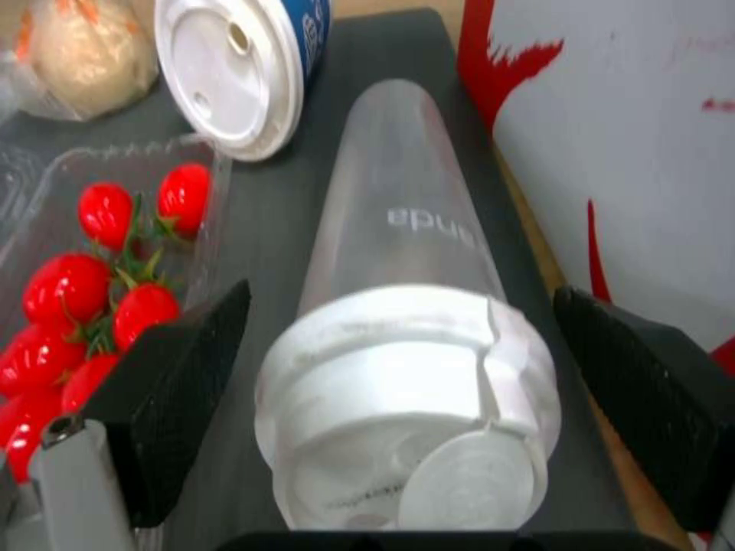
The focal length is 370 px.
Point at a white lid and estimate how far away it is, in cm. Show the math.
Pixel: (228, 54)
Opposite edges: (166, 80), (302, 80)
Apparent size = 302 - 166 = 136 px
Real size ≈ 8.3 cm
Distance = focal length × real size / apparent size = 370 × 8.3 / 136 = 22.6 cm
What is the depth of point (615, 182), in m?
0.13
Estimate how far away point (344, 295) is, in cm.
10.0
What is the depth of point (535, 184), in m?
0.19
